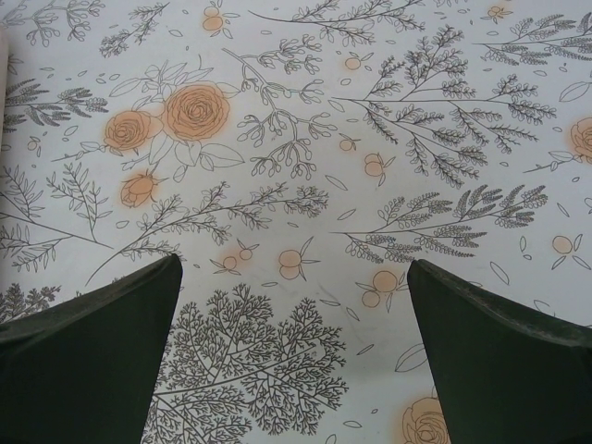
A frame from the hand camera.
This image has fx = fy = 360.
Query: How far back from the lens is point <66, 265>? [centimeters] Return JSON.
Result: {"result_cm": 18.8}
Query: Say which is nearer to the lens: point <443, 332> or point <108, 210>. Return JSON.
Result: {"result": "point <443, 332>"}
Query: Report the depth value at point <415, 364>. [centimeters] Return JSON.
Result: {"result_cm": 16.5}
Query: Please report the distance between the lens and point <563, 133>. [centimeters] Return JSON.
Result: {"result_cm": 19.6}
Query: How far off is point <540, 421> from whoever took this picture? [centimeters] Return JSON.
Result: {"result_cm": 7.1}
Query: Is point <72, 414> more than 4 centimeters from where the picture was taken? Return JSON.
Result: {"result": true}
